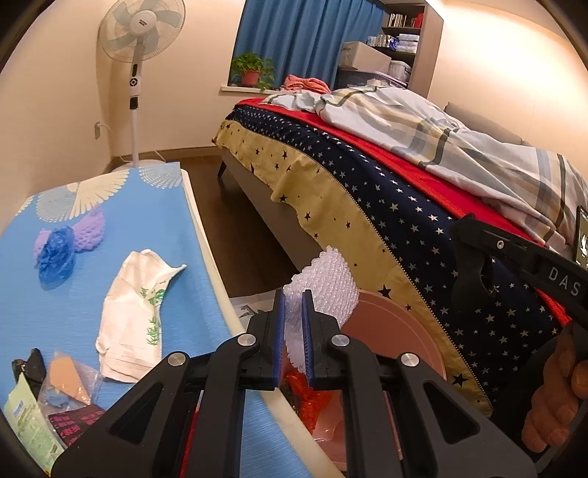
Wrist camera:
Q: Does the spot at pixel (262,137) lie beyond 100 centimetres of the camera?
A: no
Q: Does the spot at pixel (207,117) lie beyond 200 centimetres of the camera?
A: no
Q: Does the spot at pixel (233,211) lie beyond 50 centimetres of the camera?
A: yes
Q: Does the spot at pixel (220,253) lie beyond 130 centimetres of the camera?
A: no
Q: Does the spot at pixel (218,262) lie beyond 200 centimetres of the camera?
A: no
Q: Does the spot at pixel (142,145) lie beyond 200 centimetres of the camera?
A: no
